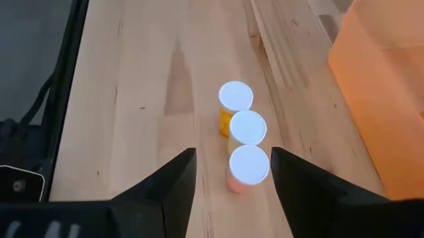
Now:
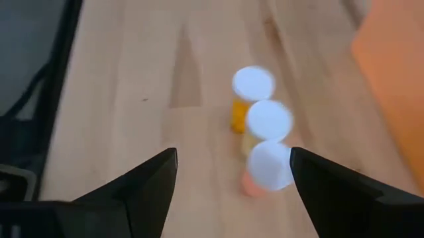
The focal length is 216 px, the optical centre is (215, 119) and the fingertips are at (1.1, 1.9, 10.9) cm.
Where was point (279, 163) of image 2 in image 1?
[257, 163]
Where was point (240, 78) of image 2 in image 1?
[224, 92]
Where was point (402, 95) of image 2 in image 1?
[366, 103]
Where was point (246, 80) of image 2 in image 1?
[229, 94]
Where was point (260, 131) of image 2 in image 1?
[240, 137]
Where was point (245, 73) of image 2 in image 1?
[228, 88]
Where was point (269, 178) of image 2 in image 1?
[247, 175]
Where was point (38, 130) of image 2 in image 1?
[47, 135]
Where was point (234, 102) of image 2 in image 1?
[221, 110]
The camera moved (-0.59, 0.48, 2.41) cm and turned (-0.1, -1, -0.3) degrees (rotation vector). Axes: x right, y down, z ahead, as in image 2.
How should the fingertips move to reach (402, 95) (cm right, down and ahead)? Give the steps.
Same point in image 1: (366, 103)
Lens distortion: small
With the camera's turn undone = (366, 103) rotated by (0.1, 1, 0.3) degrees = (372, 103)
Shift in x = 372 - 402 = -30 px
Pixels from centre = 372 - 215 = 157 px
Depth = (focal length * move right - pixels from centre * move ahead) / shift = (216 * (-0.59) - 157 * 2.41) / (-30) = (-127.44 - 378.37) / (-30) = -505.81 / (-30) = 16.9 cm
Right of the camera: about 14.8 cm
Down from the camera: about -1.9 cm
From the fingertips = (right, down, depth) - fingertips = (14.8, -1.9, 16.9) - (1.1, 1.9, 10.9) = (13.7, -3.8, 6.0) cm
If I closed now, would that point be between the fingertips? no
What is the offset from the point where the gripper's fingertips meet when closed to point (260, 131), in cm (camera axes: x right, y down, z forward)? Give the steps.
Same point in image 1: (240, 137)
Lens distortion: small
With the camera's turn undone = (240, 137) rotated by (0.1, 1, 0.3) degrees = (244, 137)
Shift in x = 244 - 260 = -16 px
Pixels from centre = 244 - 215 = 29 px
Depth = (focal length * move right - pixels from centre * move ahead) / shift = (216 * (-0.59) - 29 * 2.41) / (-16) = (-127.44 - 69.89) / (-16) = -197.33 / (-16) = 12.3 cm
Right of the camera = (x - centre x) * depth / focal length = (260 - 215) * 12.3 / 216 = 2.6 cm
Down from the camera = (y - centre y) * depth / focal length = (131 - 119) * 12.3 / 216 = 0.7 cm
From the fingertips = (right, down, depth) - fingertips = (2.6, 0.7, 12.3) - (1.1, 1.9, 10.9) = (1.5, -1.2, 1.4) cm
If I closed now, would that point be between the fingertips? no
